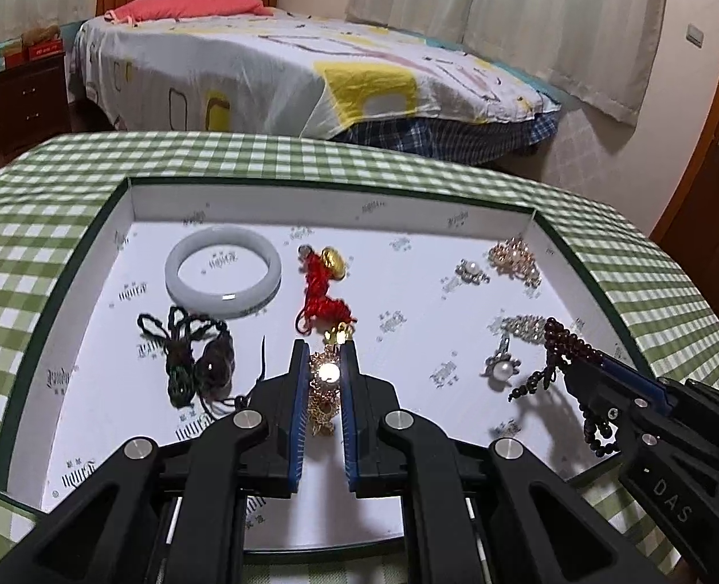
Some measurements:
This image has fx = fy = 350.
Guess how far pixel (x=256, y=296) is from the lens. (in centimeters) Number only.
18.3
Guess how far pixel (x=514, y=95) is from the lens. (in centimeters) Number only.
102.0
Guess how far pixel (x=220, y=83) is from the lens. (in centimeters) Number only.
48.8
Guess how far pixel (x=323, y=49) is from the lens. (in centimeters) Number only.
50.4
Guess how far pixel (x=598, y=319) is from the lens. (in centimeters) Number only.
21.2
